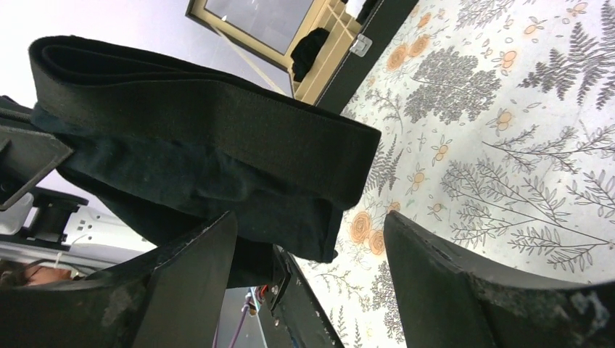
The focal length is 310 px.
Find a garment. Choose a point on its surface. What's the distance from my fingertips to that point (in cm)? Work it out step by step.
Where the fingertips would meet: pixel (308, 216), depth ≈ 14.9 cm
Garment: pixel (178, 133), depth ≈ 15.1 cm
Ahead = object depth - fingertip depth = 15.1 - 14.9 = 0.2 cm
Right of the fingertips ≈ -6.3 cm
Down from the fingertips ≈ -4.0 cm
Total distance = sqrt(ahead^2 + right^2 + down^2) = sqrt(0.2^2 + (-6.3)^2 + (-4.0)^2) = 7.5 cm
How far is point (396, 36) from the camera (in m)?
0.45
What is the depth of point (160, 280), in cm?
7.7
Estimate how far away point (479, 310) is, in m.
0.07
